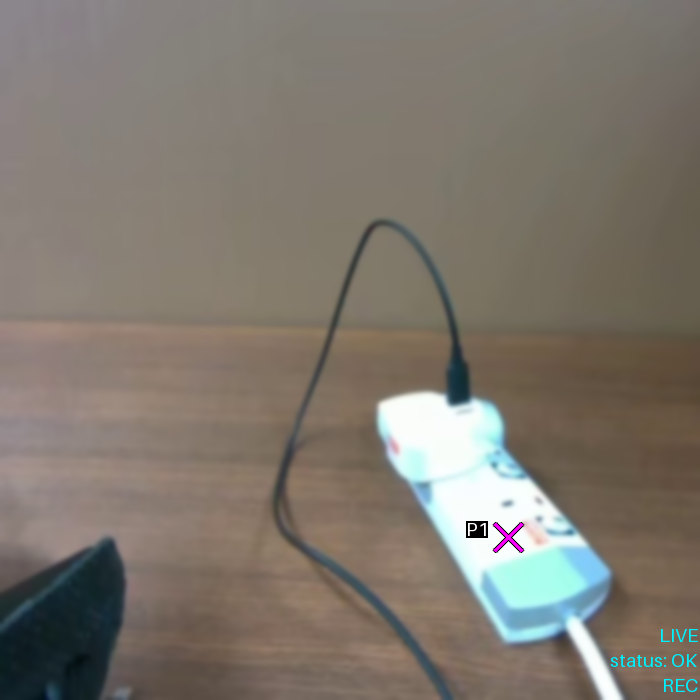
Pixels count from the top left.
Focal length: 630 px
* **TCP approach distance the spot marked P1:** 0.189 m
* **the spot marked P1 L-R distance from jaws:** 0.041 m right
